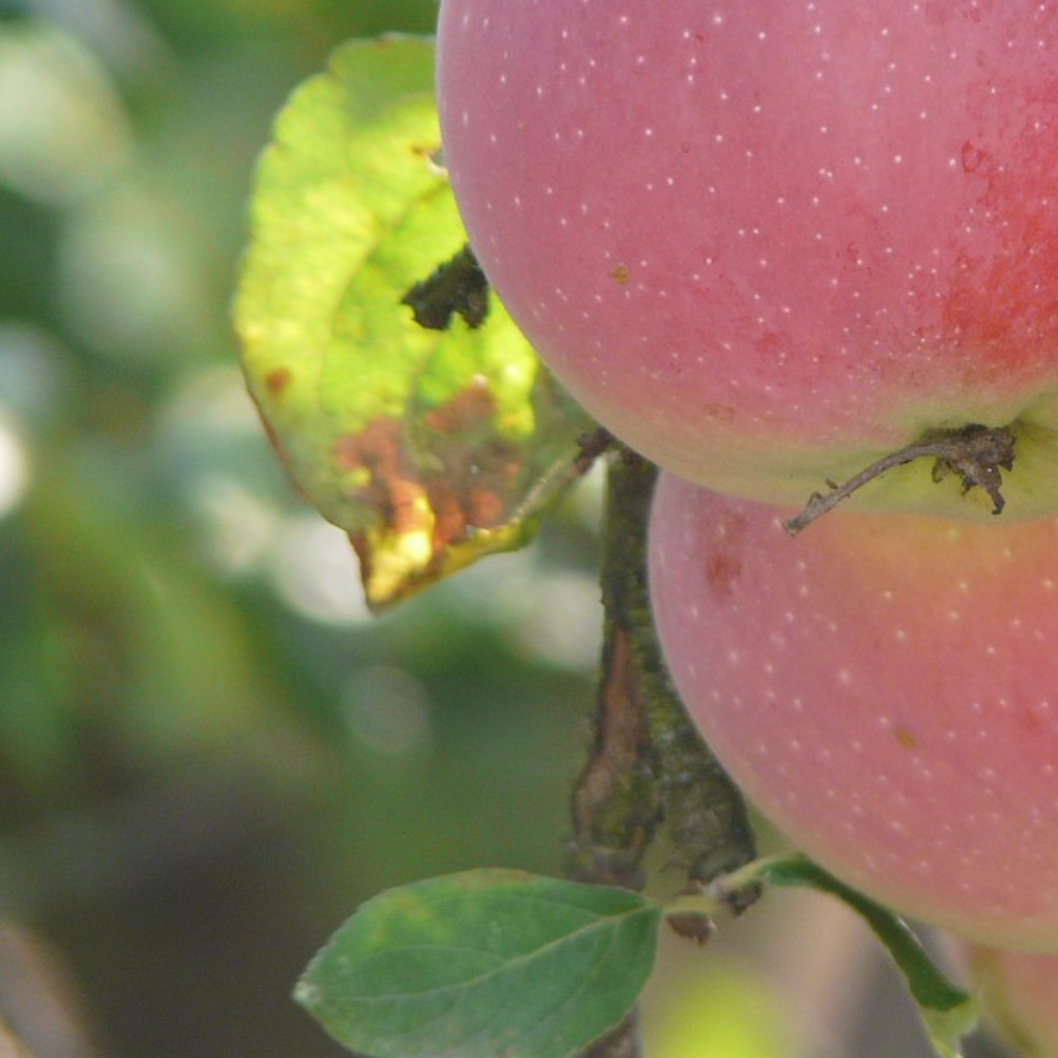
Tell me which of the apple on branch @ (914, 94) and the green leaf @ (360, 343) sits nearer to the lens.
Answer:
the apple on branch
Straight-line distance, the apple on branch @ (914, 94) to the green leaf @ (360, 343)? I need it in centimeters.
Answer:
9.0 cm
